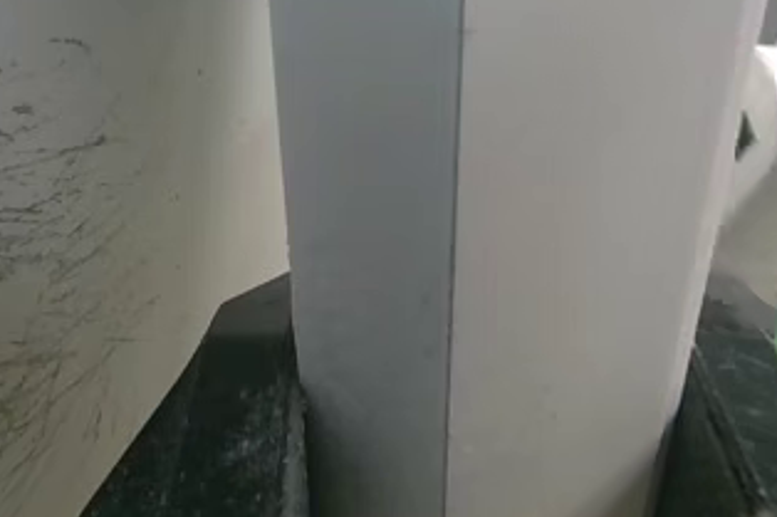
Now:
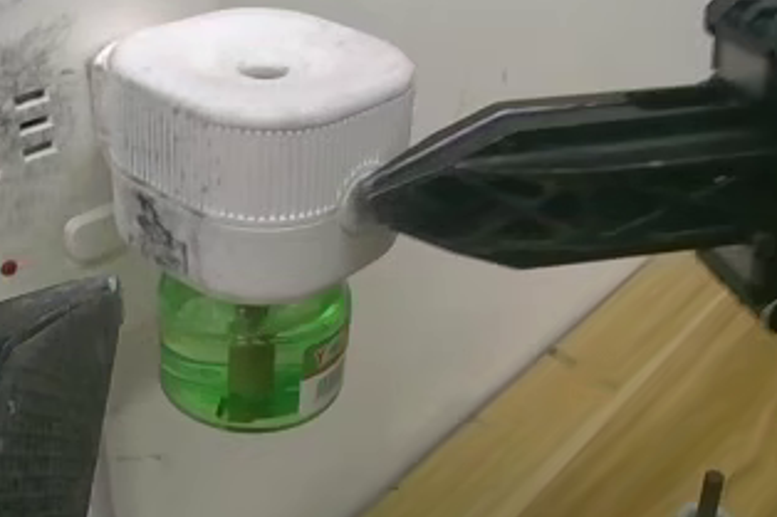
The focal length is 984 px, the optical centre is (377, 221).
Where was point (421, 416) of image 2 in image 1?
out of view
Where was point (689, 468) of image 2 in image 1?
out of view
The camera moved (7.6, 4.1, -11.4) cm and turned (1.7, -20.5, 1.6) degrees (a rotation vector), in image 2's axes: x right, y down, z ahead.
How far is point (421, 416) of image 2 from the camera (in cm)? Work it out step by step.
Same point in image 1: out of view, so can't triangulate
Depth by eye ≈ 50.1 cm
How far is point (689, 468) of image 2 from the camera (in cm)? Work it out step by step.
Same point in image 1: out of view, so can't triangulate
Depth by eye ≈ 48.2 cm
